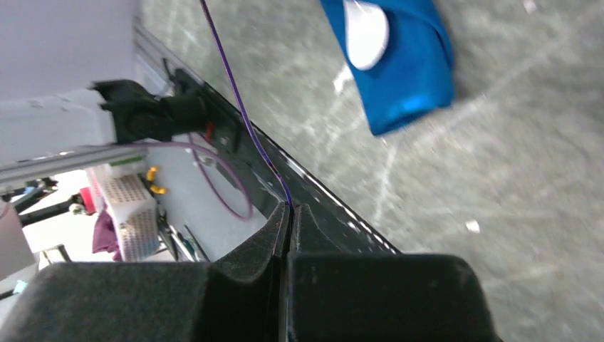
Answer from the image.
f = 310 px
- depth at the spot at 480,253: 252 mm
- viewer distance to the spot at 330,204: 363 mm
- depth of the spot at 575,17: 177 mm
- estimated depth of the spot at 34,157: 353 mm
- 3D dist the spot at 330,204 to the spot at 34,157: 346 mm
